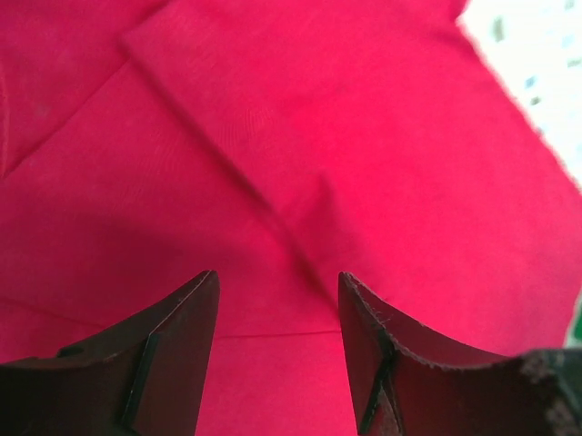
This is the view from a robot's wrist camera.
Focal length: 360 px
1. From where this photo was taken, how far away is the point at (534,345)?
0.408 metres.
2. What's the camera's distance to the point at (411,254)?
0.263 metres.
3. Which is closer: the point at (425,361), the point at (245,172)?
The point at (425,361).
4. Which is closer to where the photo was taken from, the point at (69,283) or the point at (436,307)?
The point at (69,283).
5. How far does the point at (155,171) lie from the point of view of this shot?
0.151 metres.
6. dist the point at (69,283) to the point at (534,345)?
0.470 metres.
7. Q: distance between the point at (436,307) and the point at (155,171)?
0.247 metres.
